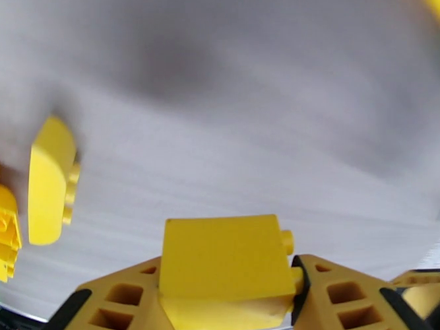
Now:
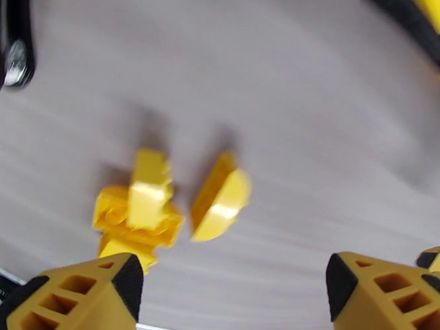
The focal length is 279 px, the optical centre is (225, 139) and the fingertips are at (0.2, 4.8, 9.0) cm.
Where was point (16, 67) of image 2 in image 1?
out of view
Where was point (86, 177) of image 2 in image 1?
out of view
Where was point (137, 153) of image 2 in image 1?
out of view
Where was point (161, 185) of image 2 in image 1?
out of view
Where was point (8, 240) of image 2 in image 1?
out of view
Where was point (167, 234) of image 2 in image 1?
[11, 232]
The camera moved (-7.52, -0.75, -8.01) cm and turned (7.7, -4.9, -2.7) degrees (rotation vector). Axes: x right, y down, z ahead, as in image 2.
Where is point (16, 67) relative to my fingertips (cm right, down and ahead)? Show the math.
In image 1: out of view, so can't triangulate
Depth ≈ 13.7 cm
Right of the camera ≈ -14.0 cm
Down from the camera ≈ -4.7 cm
From the fingertips = (right, down, depth) − fingertips = (-14.0, -4.7, 13.7) − (0.2, 4.8, 9.0) = (-14.2, -9.5, 4.7) cm
Is that point where the fingertips would close? no
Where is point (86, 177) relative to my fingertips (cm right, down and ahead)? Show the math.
In image 1: out of view, so can't triangulate
Depth ≈ 18.8 cm
Right of the camera ≈ -10.6 cm
Down from the camera ≈ 2.9 cm
From the fingertips = (right, down, depth) − fingertips = (-10.6, 2.9, 18.8) − (0.2, 4.8, 9.0) = (-10.8, -1.9, 9.8) cm
Is that point where the fingertips would close? no
